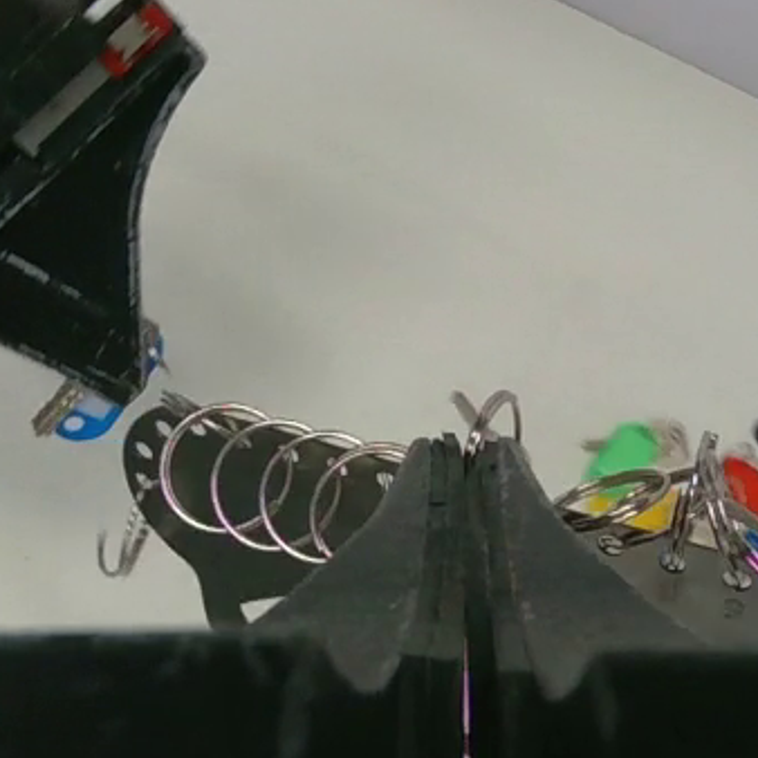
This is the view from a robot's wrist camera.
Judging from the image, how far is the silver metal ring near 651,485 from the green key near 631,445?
~0.9 in.

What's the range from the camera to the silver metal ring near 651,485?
~17.5 in.

